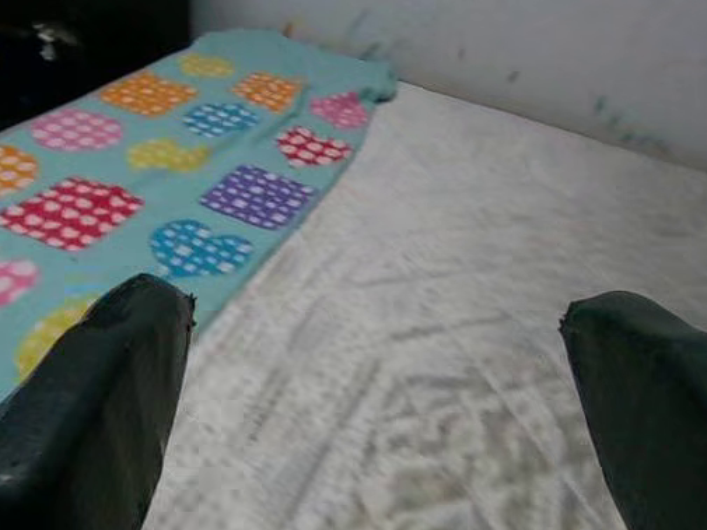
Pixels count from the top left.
Give me the direct distance from point column 619, row 499 to point column 333, row 242. Answer in millimeters. No need to be exact. Leave out the unit.
670
Give me the direct distance from point column 679, row 18 to point column 291, row 281. Answer in millimeters. No need to be exact. Leave out the unit.
882
Give me the direct distance from point column 534, row 508 to point column 157, row 431. Answer in millimeters. No need to be exact. Leave out the unit.
484
Which is the closer of the two, point column 333, row 242 or point column 679, row 18?
point column 333, row 242
Need depth of point column 157, row 431 from the camera. Answer in millimeters. No need to be exact. Leave out the unit.
84
